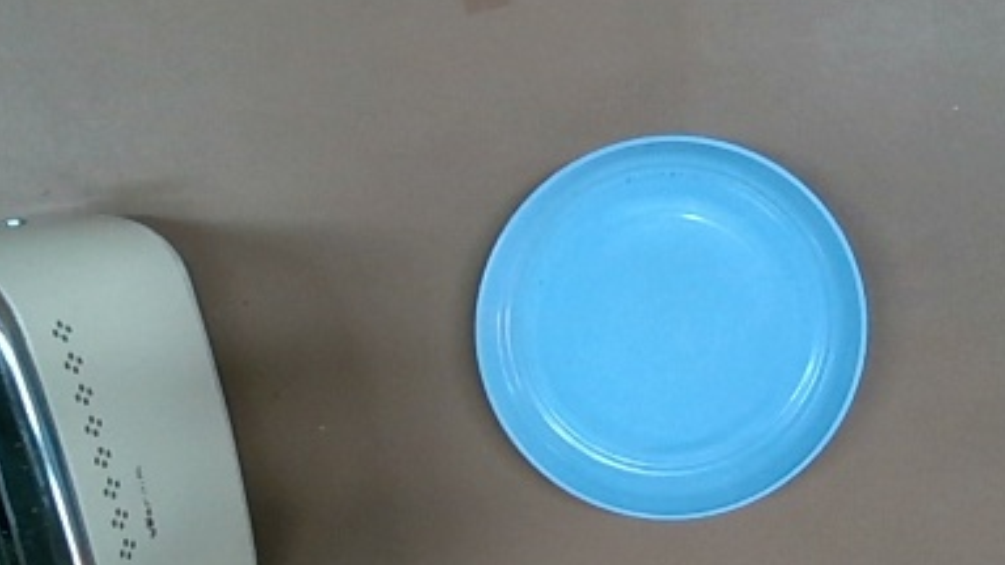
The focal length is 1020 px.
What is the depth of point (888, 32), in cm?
51.1
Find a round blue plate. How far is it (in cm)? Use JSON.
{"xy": [673, 307], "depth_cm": 53.0}
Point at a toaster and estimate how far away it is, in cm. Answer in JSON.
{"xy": [3, 385], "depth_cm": 36.6}
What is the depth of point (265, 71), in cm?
52.1
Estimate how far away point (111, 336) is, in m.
0.429
